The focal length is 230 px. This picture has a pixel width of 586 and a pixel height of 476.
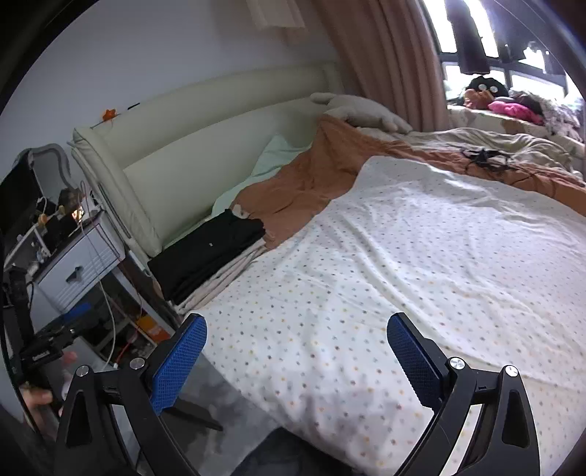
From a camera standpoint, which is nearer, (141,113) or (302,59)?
(141,113)

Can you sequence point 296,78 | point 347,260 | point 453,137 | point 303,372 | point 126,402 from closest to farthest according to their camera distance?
point 126,402 < point 303,372 < point 347,260 < point 453,137 < point 296,78

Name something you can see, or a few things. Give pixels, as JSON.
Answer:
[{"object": "nightstand", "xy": [77, 264]}]

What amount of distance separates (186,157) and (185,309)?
77.7 centimetres

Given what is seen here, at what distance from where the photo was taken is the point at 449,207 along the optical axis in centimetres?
50.8

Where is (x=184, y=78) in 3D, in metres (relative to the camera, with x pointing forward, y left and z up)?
(0.862, 0.613, 0.965)

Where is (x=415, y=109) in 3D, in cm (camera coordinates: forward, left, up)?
(115.4, -82.7, 97.9)

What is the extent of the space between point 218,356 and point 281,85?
1539 mm

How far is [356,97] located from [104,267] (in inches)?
55.97

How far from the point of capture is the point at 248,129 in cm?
108.9

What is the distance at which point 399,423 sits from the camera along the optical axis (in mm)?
202

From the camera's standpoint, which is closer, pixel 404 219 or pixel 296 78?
pixel 404 219

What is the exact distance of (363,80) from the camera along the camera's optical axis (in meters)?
1.247

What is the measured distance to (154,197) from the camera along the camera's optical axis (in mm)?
848

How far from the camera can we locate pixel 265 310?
41.8cm

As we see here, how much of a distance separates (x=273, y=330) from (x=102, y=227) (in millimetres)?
690

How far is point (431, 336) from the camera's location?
279mm

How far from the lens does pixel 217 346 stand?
0.387m
